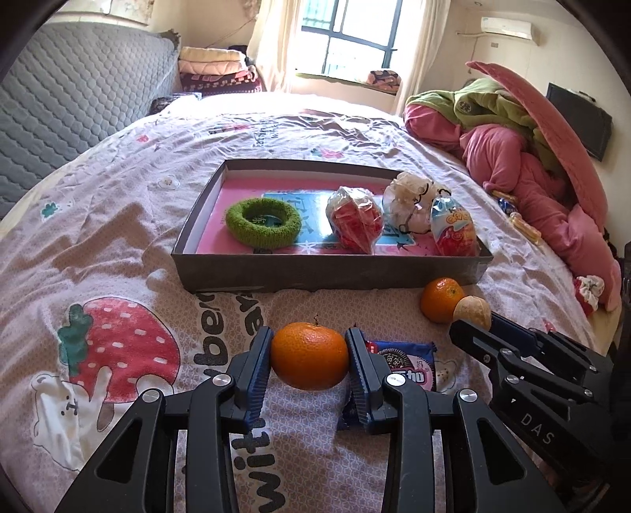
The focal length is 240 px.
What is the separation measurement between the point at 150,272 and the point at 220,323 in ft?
0.329

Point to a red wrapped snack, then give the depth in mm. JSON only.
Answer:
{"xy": [355, 225], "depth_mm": 199}

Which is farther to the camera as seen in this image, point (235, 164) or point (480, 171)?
point (480, 171)

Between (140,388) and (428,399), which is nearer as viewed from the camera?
(428,399)

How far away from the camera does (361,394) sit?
0.077 meters

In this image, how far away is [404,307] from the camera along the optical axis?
0.622 ft

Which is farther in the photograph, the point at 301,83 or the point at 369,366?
the point at 301,83

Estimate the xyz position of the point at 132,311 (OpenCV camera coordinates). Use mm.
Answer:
(-128, 29, 138)

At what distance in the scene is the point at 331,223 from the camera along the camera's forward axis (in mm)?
215

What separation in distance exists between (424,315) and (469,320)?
5.0 centimetres

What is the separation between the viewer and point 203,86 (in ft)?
4.144

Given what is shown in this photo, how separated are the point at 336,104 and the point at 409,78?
1956 millimetres

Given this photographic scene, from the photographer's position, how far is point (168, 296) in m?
0.164

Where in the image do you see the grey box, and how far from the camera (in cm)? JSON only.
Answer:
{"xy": [331, 272], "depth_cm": 18.3}

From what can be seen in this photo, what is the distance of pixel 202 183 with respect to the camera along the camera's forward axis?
0.307 meters

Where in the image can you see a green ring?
[262,222]

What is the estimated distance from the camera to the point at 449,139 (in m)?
0.751

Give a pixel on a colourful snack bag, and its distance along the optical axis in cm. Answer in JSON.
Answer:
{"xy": [453, 229], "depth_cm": 20.7}

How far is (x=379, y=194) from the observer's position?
34.1 centimetres

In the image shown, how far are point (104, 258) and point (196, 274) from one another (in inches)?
5.23

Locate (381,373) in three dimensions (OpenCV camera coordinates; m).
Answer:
(0.027, 0.039, 0.084)
